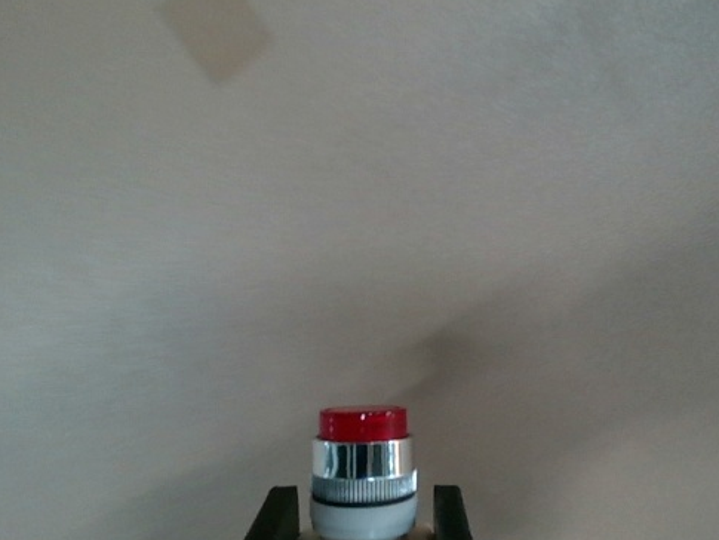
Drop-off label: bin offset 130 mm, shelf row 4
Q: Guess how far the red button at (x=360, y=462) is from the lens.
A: About 14.0cm
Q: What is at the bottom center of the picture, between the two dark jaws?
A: A push button
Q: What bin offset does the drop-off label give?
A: 130 mm
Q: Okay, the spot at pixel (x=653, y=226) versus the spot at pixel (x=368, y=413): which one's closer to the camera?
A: The spot at pixel (x=368, y=413)
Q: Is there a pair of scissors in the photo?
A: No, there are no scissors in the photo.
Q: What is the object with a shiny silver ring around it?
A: A red push button
